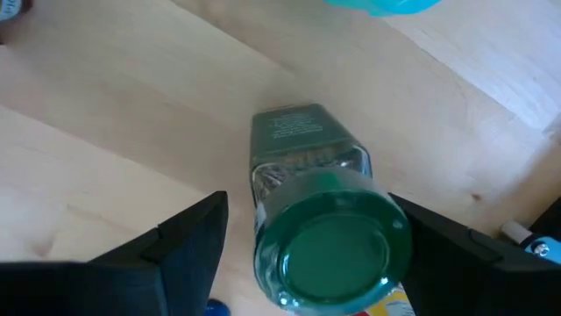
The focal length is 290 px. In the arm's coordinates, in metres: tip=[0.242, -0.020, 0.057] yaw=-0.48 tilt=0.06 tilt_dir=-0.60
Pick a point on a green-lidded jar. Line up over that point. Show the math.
Green-lidded jar: pixel (326, 219)
Going straight down, the gripper lands at: (306, 205)
Error right in the image ≈ 0.000 m
Error up in the image ≈ 0.016 m (as if seen from straight overhead; perspective puts the point's pixel below the landing spot)
Image right, in the arm's axes = (cos(yaw), sin(yaw)) = (cos(-0.48), sin(-0.48)) = (0.887, -0.462)
Image up, in the arm's axes = (-sin(yaw), cos(yaw)) = (0.462, 0.887)
Move = error right × image right + error up × image up = 0.000 × (0.887, -0.462) + 0.016 × (0.462, 0.887) = (0.007, 0.014) m
Target = tip + move = (0.242, -0.020) + (0.007, 0.014) = (0.249, -0.006) m
Distance to move = √(0.007² + 0.014²) = 0.016 m
Lined up before the move (within 0.02 m)? 0.016 < 0.02, so yes
